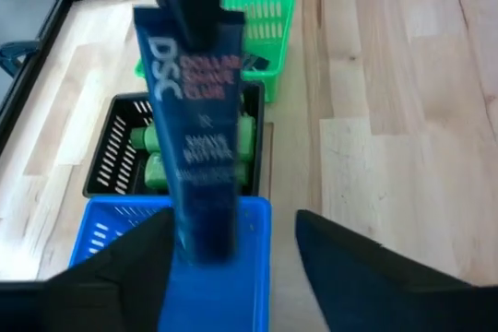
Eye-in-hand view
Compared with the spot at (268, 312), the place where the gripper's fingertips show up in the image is higher.
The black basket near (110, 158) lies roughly 21 centimeters from the fingertips.
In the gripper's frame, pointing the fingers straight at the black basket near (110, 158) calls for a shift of 11 centimeters to the left and 3 centimeters down.
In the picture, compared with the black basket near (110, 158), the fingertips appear lower.
